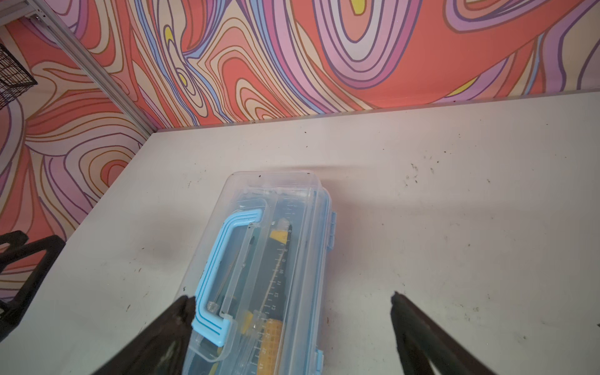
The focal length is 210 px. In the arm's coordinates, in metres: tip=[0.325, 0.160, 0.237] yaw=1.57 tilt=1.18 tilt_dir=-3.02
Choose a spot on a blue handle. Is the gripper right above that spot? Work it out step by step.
Blue handle: pixel (209, 324)
Going straight down, the gripper lands at: (337, 348)
Error right in the picture ~ -0.110 m
Error up in the picture ~ 0.014 m
Picture right, in the arm's axes = (cos(yaw), sin(yaw)) = (cos(1.57), sin(1.57)) = (0.001, 1.000)
Picture up, in the arm's axes = (-sin(yaw), cos(yaw)) = (-1.000, 0.001)
Move = error right * picture right + error up * picture up = -0.110 * (0.001, 1.000) + 0.014 * (-1.000, 0.001) = (-0.014, -0.110) m
Target = tip + move = (0.325, 0.160) + (-0.014, -0.110) = (0.311, 0.050) m
Distance to move = sqrt((-0.014)**2 + (-0.110)**2) = 0.111 m
Lined up (within 0.02 m)? 0.111 >= 0.02, so no
